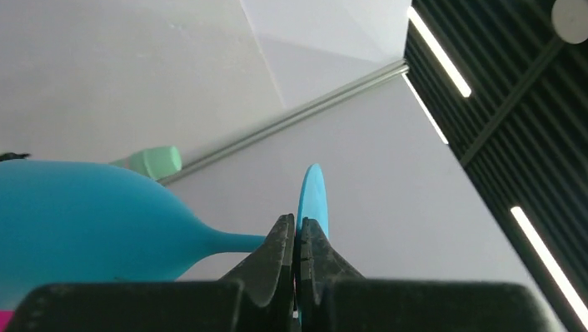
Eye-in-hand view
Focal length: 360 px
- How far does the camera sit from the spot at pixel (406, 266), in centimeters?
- 86.3 centimeters.
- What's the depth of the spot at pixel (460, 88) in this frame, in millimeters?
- 2755 millimeters.
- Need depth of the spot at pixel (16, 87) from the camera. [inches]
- 23.6 inches.
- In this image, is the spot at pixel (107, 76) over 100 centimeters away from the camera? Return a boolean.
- False
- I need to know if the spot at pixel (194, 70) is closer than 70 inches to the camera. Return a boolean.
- True
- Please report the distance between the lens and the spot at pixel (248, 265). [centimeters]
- 9.0 centimeters.
